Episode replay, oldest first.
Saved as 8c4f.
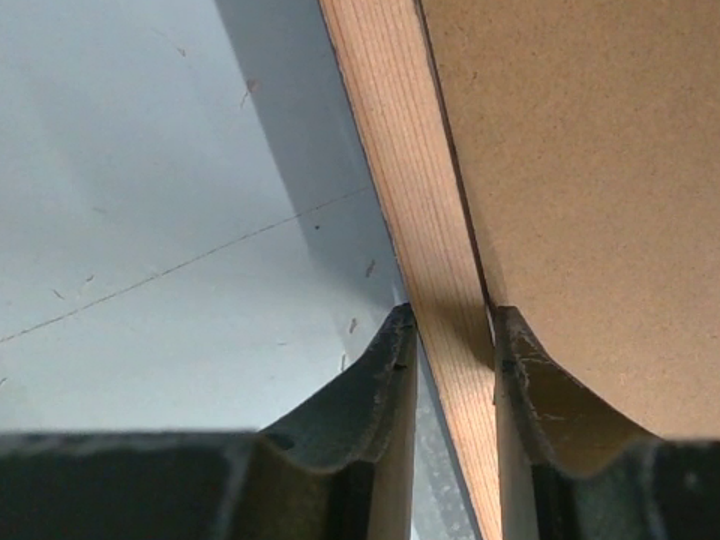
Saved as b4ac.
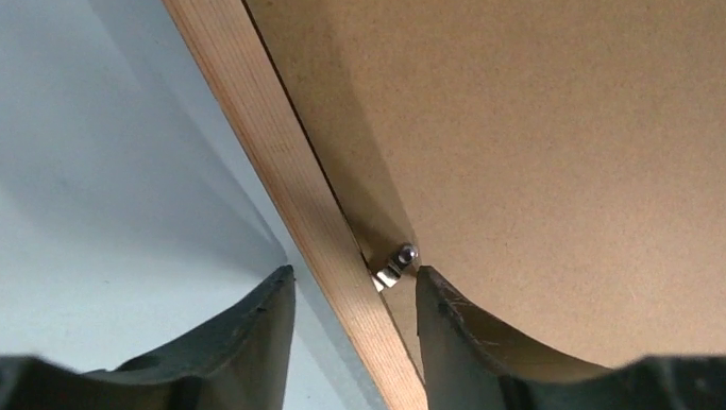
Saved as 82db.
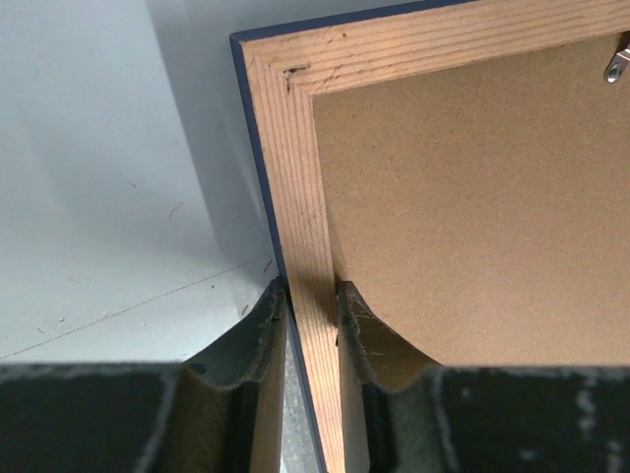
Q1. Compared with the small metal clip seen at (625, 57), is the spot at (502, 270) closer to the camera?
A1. No.

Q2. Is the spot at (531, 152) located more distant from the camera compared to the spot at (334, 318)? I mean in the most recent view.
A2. Yes.

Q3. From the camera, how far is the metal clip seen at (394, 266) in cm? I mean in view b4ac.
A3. The camera is 15.8 centimetres from the metal clip seen at (394, 266).

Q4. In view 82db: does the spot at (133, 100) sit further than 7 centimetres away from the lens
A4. Yes.

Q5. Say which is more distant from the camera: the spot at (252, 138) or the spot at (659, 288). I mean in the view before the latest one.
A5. the spot at (659, 288)

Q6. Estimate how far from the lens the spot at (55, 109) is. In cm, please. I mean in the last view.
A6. Approximately 10.3 centimetres.

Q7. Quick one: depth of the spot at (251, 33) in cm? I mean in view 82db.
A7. Roughly 10.5 centimetres.

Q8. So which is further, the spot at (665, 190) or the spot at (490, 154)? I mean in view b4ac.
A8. Probably the spot at (665, 190).

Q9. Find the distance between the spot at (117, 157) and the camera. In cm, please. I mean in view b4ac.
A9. It's roughly 12.2 centimetres from the lens.

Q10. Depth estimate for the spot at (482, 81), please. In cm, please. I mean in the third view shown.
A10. 12.9 centimetres, roughly.

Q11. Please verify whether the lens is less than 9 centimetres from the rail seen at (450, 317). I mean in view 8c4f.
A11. No.

